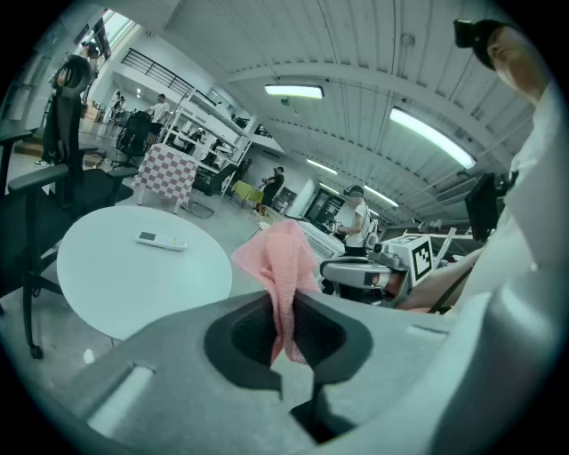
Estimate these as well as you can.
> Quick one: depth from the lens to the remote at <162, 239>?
The remote at <162, 239> sits about 0.34 m away.
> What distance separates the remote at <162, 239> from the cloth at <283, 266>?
roughly 0.45 m
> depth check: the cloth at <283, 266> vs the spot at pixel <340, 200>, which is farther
The spot at pixel <340, 200> sits farther back.
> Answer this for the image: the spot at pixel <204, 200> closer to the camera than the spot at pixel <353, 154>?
Yes.
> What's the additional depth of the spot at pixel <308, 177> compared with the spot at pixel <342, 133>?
2.15 m, approximately.
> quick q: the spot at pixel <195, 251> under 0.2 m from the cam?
No.
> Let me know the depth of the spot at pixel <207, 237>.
It's 0.51 m away.
